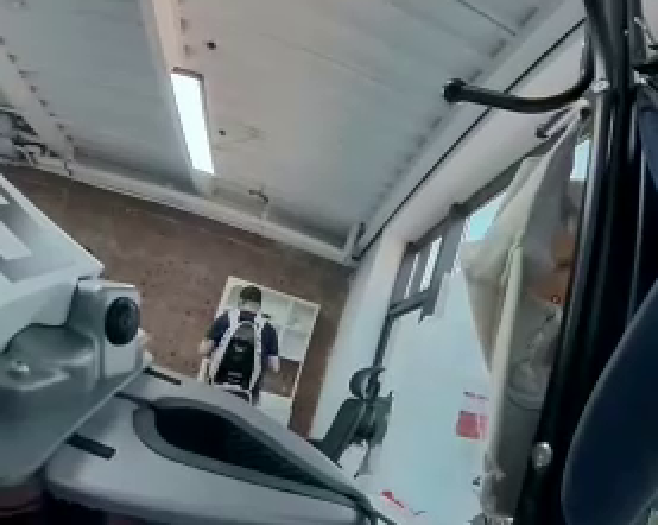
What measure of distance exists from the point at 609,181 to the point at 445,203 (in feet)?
8.38

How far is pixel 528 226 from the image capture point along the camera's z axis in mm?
170

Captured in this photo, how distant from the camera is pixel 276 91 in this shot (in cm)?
262.0

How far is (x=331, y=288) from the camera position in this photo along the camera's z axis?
13.421 feet

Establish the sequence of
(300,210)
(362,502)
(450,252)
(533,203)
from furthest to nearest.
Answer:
(300,210) > (450,252) > (533,203) > (362,502)

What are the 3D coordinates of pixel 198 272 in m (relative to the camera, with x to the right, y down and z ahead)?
(-1.373, 0.063, 3.989)

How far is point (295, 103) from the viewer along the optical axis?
2673mm

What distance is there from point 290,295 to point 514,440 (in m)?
3.81

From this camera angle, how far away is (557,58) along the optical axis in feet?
4.20

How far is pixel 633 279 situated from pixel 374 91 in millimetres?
2450

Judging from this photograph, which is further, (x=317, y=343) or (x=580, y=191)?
(x=317, y=343)

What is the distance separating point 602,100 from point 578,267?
0.420 ft

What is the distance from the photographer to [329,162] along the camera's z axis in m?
3.22

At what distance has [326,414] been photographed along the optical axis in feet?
10.84

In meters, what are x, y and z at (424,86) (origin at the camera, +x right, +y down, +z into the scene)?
(0.504, -1.074, 2.142)

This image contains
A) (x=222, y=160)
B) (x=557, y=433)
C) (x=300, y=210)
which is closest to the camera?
(x=557, y=433)

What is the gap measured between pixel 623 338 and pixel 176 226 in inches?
172.73

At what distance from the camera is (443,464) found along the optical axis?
0.61m

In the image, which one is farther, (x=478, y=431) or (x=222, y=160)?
(x=222, y=160)

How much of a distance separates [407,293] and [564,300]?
294.6 cm

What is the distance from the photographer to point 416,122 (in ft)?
8.00

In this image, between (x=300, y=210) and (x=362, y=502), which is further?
(x=300, y=210)

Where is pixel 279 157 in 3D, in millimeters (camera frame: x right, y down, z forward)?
(-444, -909, 3363)
